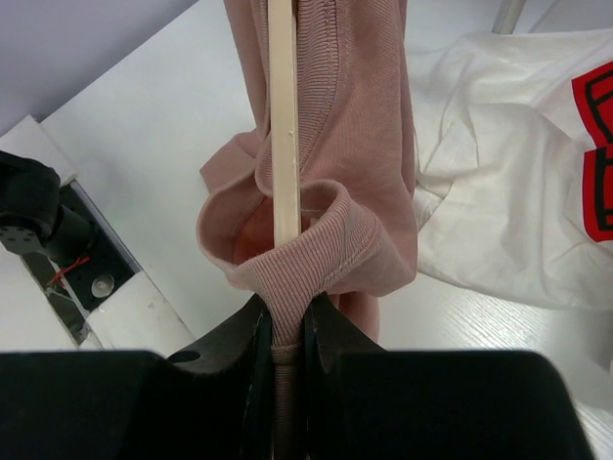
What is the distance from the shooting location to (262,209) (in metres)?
0.18

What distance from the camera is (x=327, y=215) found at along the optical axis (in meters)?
0.11

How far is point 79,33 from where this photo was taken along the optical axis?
60.9 cm

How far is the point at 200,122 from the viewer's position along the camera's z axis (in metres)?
0.56

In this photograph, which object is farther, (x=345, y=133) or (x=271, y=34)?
(x=345, y=133)

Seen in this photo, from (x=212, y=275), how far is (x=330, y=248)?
1.219 feet

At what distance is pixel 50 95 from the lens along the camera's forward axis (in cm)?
63.8

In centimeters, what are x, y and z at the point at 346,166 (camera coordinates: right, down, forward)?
(1.5, -2.4, 14.9)

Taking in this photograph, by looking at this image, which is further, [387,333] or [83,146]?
[83,146]

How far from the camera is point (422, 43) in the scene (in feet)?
1.77

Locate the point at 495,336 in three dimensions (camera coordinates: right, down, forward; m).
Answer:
(0.182, 0.103, 0.370)

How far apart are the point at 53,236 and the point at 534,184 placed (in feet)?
1.72

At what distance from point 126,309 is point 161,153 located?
22.6 centimetres

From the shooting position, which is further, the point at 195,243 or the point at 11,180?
the point at 195,243

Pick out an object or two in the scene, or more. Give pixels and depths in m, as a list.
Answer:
- t-shirt [315, 260]: 0.107 m

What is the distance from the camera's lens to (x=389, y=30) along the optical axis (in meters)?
0.14

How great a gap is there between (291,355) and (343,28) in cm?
10.9

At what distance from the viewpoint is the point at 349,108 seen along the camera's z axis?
142 millimetres
